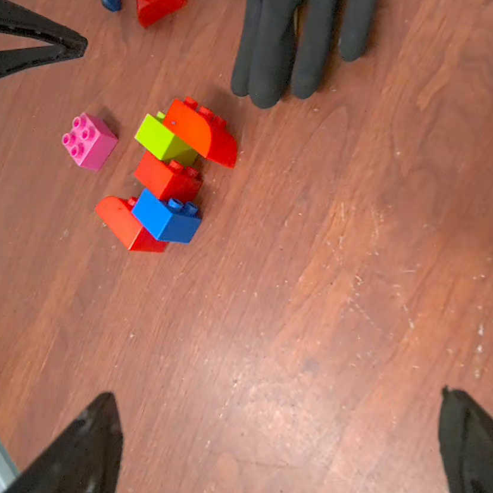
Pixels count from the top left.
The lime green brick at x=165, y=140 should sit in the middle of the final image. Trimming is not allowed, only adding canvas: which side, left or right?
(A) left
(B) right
(A)
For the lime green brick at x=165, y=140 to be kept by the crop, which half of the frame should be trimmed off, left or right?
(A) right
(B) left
(A)
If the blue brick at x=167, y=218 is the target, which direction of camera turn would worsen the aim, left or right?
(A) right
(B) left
(A)
